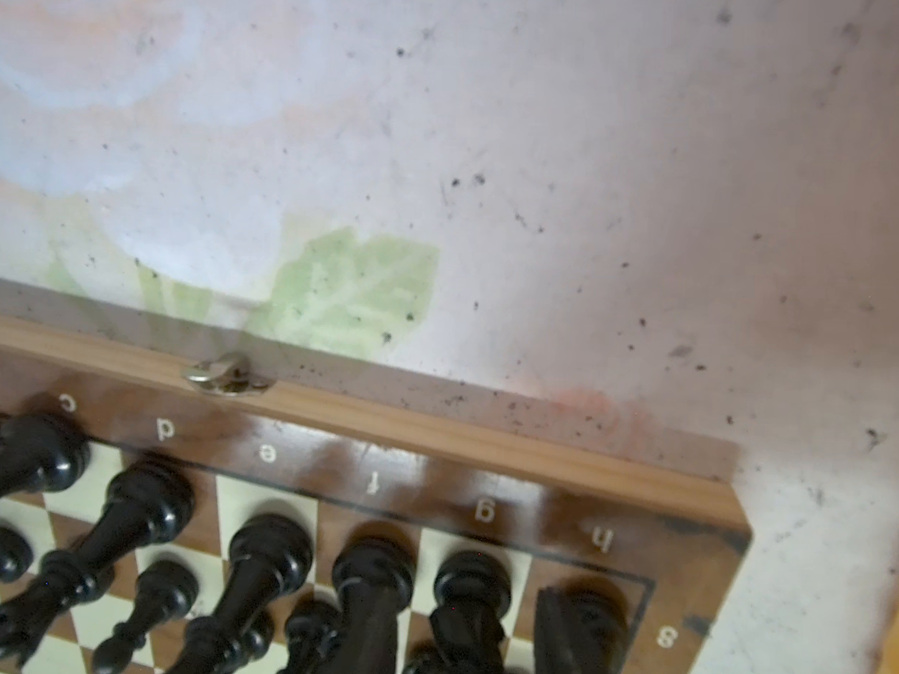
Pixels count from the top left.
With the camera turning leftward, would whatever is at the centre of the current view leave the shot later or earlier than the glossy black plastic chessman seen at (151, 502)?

Earlier

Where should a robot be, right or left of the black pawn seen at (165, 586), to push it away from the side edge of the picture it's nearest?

Left

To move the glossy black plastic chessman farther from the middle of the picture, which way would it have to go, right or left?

Left

